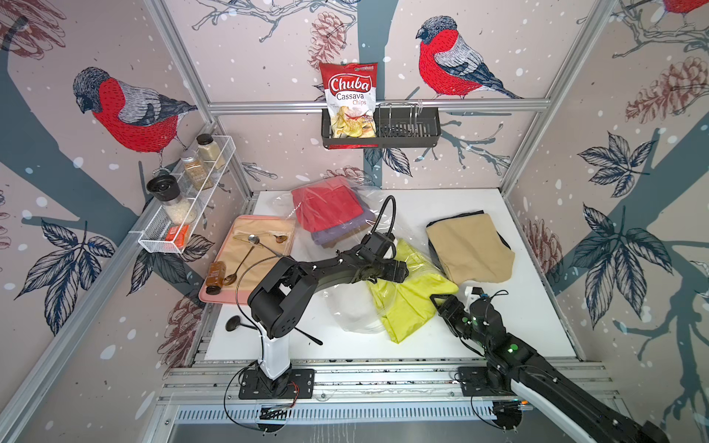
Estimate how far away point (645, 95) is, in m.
0.640
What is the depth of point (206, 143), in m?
0.810
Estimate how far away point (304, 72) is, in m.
0.872
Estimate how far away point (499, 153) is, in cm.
115.3
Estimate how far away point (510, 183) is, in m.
1.210
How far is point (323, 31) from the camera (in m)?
0.805
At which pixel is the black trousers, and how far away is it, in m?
(505, 242), 0.989 m
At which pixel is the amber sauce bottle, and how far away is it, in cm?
(217, 270), 93.2 cm
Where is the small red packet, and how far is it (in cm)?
(178, 234), 65.4 cm
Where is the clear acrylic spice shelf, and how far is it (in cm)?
(168, 227), 71.4 cm
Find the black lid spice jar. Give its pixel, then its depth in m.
(164, 187), 0.649 m
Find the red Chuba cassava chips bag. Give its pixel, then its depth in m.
(350, 88), 0.830 m
